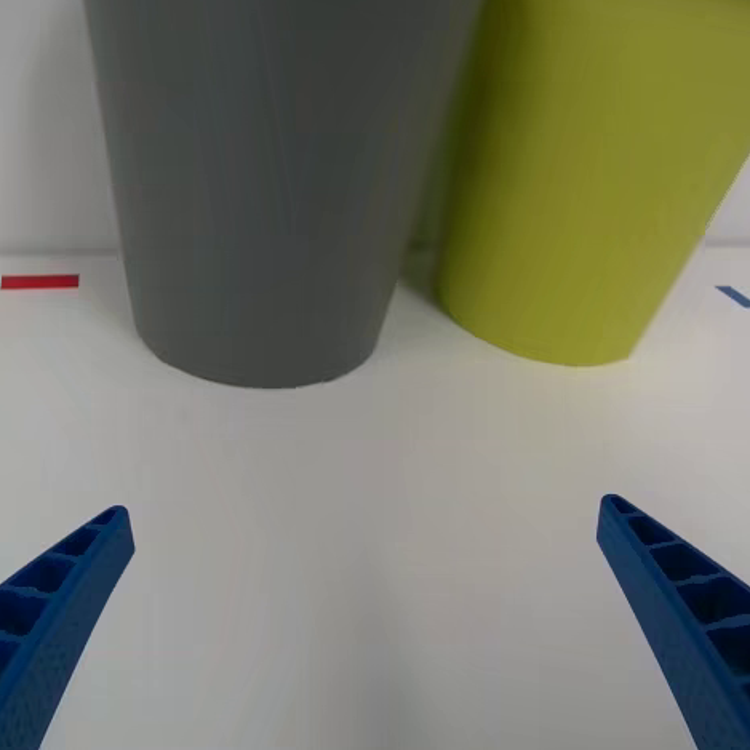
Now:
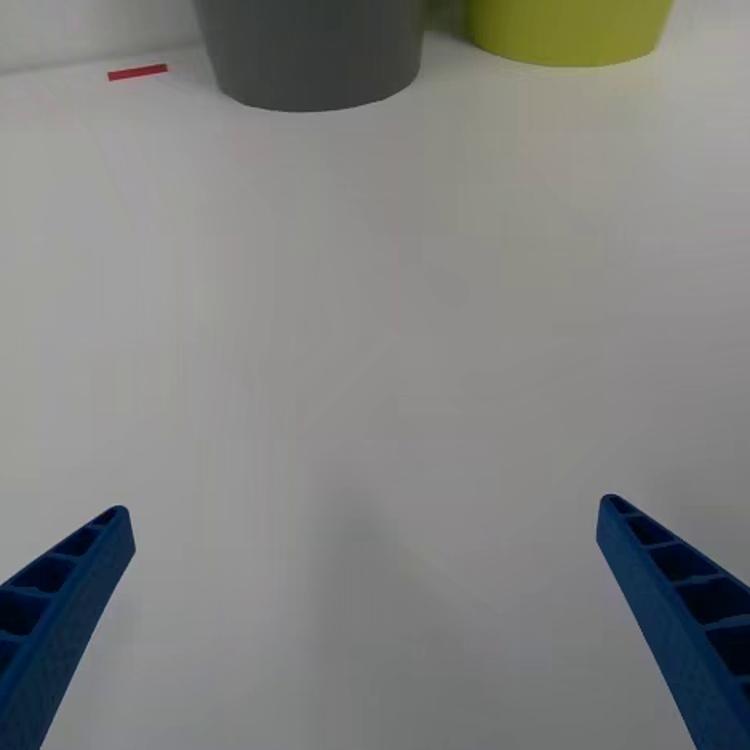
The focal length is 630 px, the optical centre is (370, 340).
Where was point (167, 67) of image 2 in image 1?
[75, 281]
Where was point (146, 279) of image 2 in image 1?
out of view
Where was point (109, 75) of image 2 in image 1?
[3, 281]
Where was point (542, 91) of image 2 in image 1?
[517, 398]
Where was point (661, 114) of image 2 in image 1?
[652, 457]
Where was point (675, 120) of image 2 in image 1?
[669, 470]
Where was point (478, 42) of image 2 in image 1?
[451, 311]
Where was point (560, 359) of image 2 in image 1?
out of view
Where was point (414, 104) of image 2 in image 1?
[369, 395]
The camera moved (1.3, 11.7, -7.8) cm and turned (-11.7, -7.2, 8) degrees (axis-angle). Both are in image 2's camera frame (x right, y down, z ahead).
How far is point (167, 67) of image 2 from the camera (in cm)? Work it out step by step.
Same point in image 1: (75, 281)
Lens distortion: small
Corrected for the turn = (75, 281) rotated by (11.7, 7.2, -8) degrees = (145, 190)
Parallax in y = 190 - 67 = 123 px
Pixels from centre = 190 - 340 = -150 px
Depth = (focal length * move down - pixels from centre * move ahead) / parallax = (630 * 11.7 - (-150) * (-7.8)) / 123 = (7371 - 1170) / 123 = 6201 / 123 = 50.4 cm
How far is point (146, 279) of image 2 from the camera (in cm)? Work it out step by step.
Same point in image 1: out of view, so can't triangulate
Depth ≈ 30.1 cm
